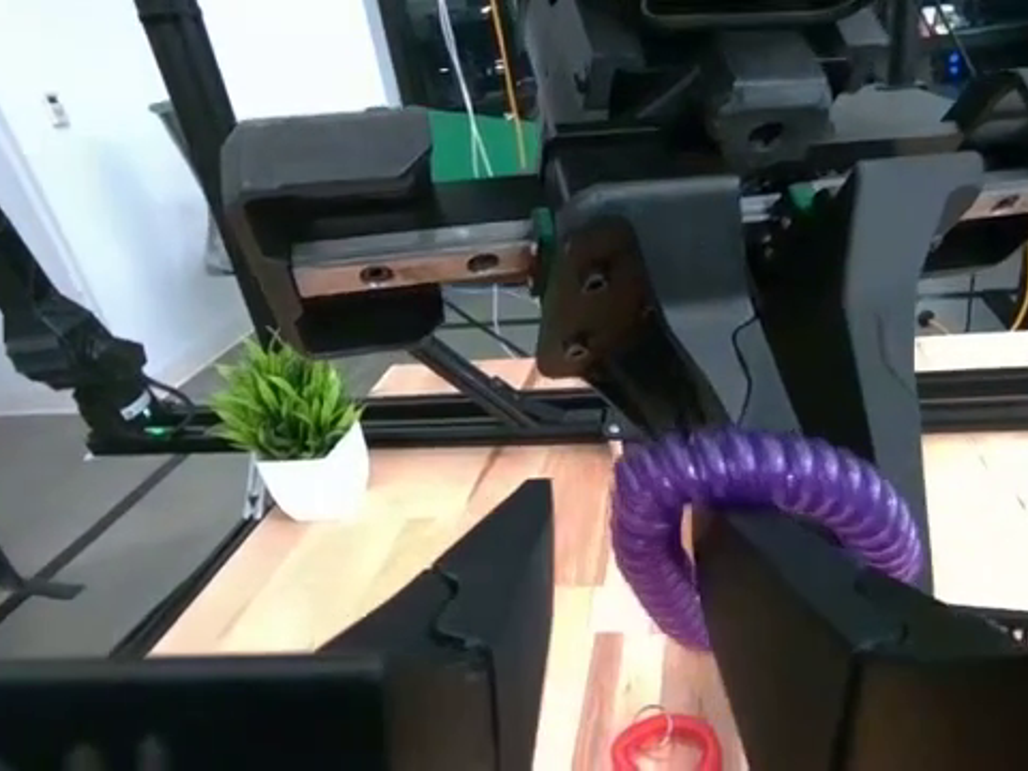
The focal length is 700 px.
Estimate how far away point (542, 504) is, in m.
0.095
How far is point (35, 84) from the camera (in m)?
2.598
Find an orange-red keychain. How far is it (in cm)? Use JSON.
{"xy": [662, 729], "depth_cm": 37.7}
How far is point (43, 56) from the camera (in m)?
2.618
